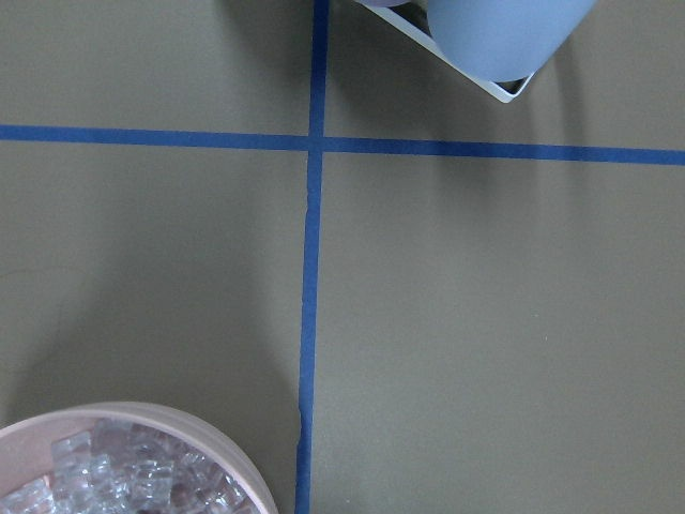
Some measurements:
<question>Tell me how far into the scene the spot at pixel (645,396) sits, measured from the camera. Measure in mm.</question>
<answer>Somewhere near 347 mm.</answer>
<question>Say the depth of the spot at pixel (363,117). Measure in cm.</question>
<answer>Estimated at 33.8 cm.</answer>
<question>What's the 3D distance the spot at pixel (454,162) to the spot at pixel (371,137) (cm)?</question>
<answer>~5.9 cm</answer>
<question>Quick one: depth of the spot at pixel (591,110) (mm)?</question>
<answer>Around 340 mm.</answer>
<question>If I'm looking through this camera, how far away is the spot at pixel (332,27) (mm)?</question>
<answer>Looks like 336 mm.</answer>
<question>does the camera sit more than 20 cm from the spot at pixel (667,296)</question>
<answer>yes</answer>
